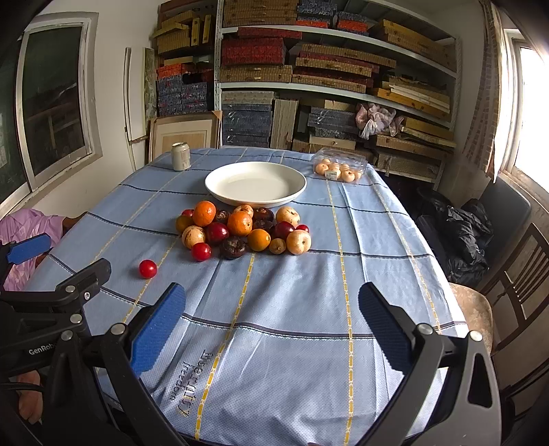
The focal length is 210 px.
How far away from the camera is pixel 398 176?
138.5 centimetres

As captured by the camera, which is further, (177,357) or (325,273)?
(325,273)

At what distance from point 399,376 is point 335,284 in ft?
0.584

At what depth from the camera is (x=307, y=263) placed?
347mm

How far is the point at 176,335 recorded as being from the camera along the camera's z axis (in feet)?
0.743

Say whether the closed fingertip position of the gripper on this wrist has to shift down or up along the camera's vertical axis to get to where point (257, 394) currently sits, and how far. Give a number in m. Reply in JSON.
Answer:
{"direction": "down", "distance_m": 0.147}

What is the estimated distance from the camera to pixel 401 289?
0.298 metres

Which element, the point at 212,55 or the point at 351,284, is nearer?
the point at 351,284

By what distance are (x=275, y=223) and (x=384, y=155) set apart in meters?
1.310

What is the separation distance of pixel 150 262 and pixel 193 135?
1430 mm

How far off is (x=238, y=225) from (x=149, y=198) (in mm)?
309

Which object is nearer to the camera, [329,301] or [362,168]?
[329,301]

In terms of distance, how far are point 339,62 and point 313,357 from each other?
158.5 cm

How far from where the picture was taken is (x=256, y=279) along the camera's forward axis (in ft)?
1.039

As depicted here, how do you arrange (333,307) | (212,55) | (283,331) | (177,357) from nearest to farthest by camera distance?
(177,357) → (283,331) → (333,307) → (212,55)

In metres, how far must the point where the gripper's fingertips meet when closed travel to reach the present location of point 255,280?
0.194

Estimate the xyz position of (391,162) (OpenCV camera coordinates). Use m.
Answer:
(0.889, -0.470, 1.334)

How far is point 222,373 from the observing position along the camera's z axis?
191 millimetres

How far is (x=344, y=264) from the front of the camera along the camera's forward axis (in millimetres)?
348

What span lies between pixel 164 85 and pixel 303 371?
2046 mm

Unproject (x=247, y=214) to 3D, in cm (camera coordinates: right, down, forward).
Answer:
(-4.4, -2.0, 38.4)

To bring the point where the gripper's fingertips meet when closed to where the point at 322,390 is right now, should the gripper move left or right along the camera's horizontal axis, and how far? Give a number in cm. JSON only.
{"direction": "right", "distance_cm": 5.6}

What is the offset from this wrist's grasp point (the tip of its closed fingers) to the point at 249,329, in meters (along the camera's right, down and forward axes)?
(-0.029, 0.094, 0.114)

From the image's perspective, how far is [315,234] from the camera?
1.355 feet

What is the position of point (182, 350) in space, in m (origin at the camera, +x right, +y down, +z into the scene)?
(-0.109, 0.153, 0.209)

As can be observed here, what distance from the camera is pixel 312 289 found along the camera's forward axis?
12.01 inches

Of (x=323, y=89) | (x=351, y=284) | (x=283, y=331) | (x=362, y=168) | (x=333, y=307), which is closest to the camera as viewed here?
(x=283, y=331)
